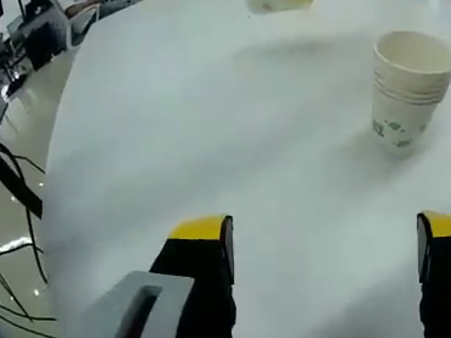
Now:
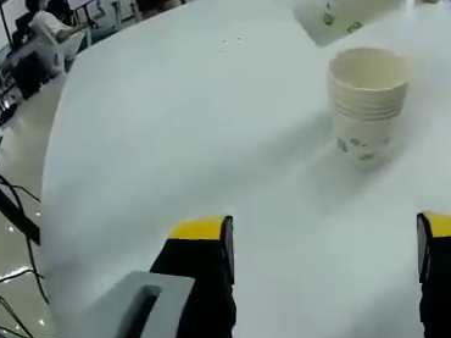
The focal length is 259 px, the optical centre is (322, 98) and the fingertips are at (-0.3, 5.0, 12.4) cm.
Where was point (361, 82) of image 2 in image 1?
[410, 63]
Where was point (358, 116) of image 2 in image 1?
[402, 99]
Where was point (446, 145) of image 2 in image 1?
out of view
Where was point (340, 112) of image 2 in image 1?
[383, 94]
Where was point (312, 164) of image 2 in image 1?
[339, 147]
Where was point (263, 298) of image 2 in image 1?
[268, 280]
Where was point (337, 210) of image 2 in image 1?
[361, 196]
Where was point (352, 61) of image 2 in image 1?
[400, 42]
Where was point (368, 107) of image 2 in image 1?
[414, 91]
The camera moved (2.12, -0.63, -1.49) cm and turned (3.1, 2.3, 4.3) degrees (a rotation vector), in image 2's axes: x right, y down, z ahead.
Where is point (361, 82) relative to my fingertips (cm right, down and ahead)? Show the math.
Match in image 1: (410, 63)
Lens distortion: too large to triangulate
Depth ≈ 25.8 cm
Right of the camera = (x − centre x) × depth ÷ focal length = (361 − 322) × 25.8 ÷ 259 = 3.9 cm
Down from the camera = (y − centre y) × depth ÷ focal length = (82 − 98) × 25.8 ÷ 259 = -1.6 cm
From the fingertips = (right, down, depth) − fingertips = (3.9, -1.6, 25.8) − (-0.3, 5.0, 12.4) = (4.2, -6.6, 13.4) cm
Would closing now pinch that exact spot? no
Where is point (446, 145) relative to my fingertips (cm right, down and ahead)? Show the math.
Match in image 1: out of view, so can't triangulate
Depth ≈ 29.2 cm
Right of the camera ≈ 15.5 cm
Down from the camera ≈ 5.9 cm
From the fingertips = (right, down, depth) − fingertips = (15.5, 5.9, 29.2) − (-0.3, 5.0, 12.4) = (15.8, 0.9, 16.8) cm
Would closing now pinch that exact spot? no
